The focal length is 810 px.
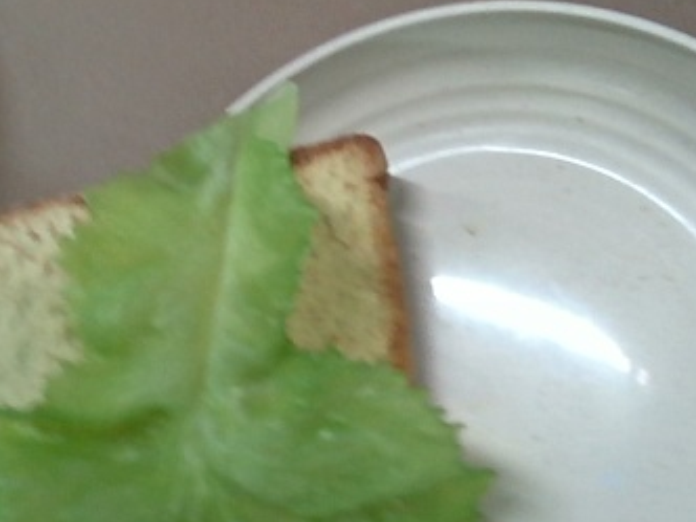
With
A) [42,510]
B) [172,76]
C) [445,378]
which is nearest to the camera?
[42,510]

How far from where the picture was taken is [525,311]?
0.201 metres

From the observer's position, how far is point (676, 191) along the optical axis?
0.193 metres

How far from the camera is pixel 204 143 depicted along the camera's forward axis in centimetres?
20.4

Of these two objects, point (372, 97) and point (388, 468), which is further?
point (372, 97)

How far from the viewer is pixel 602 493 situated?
0.605 feet

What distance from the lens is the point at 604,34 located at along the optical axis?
19.4cm

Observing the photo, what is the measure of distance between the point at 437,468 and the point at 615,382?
0.049 metres

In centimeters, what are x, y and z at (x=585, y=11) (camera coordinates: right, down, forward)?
(5.8, -6.0, 19.3)

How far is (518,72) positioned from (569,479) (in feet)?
0.337

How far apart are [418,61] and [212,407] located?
4.12 inches

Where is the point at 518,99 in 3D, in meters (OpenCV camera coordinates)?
(0.045, -0.042, 0.210)

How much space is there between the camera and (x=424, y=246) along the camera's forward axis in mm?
214

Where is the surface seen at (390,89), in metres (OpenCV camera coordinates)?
(0.012, -0.046, 0.219)

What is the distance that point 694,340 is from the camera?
185 millimetres

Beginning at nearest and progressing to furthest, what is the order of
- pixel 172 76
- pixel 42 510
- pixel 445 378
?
pixel 42 510 → pixel 445 378 → pixel 172 76

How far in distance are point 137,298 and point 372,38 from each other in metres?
0.091

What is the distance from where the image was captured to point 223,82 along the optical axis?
10.13 inches

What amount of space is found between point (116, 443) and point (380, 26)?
0.122 m

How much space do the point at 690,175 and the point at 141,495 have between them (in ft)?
0.477

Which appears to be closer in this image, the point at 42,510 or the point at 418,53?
the point at 42,510

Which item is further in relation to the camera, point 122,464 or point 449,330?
point 449,330

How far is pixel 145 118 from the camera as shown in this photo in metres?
0.264
